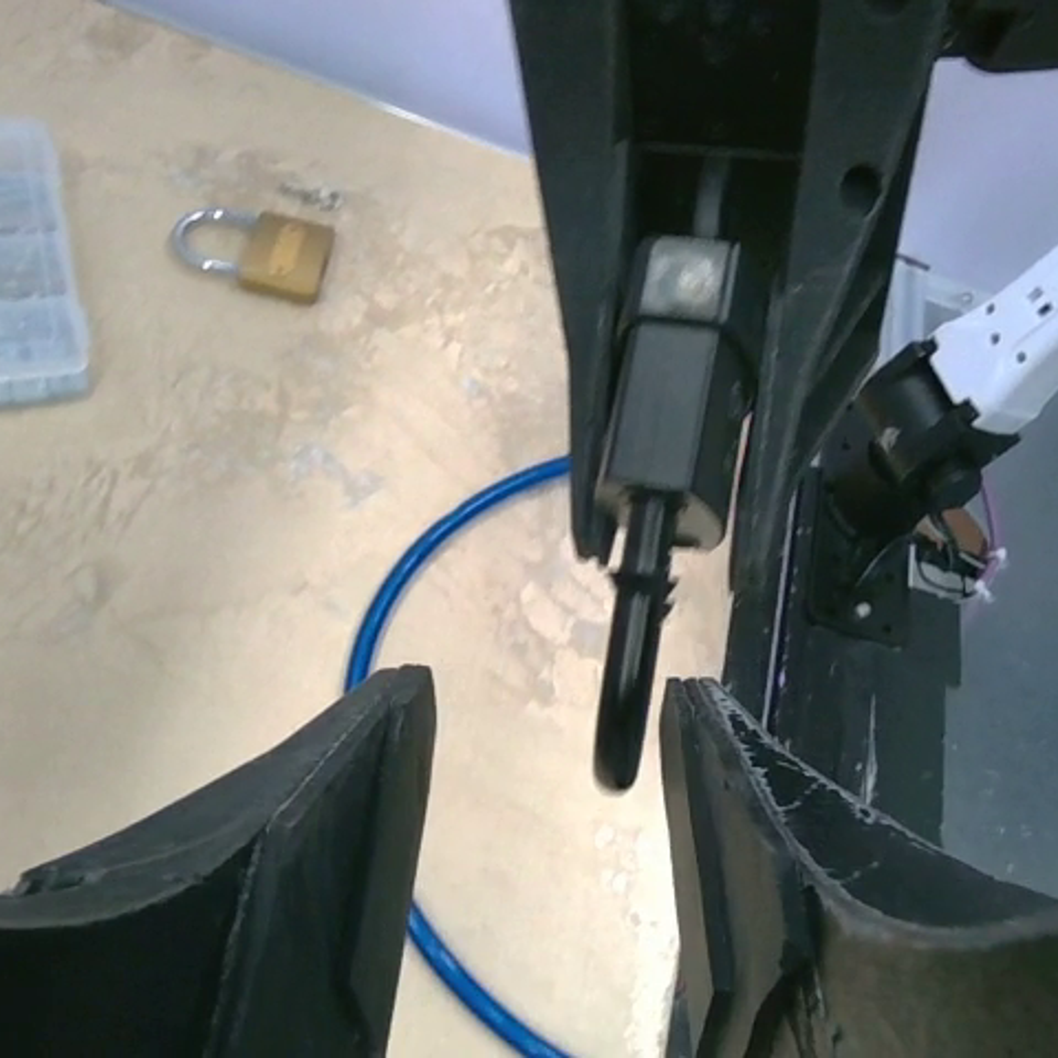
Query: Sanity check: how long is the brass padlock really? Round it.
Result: Roughly 4 inches
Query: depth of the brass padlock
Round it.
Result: Roughly 25 inches
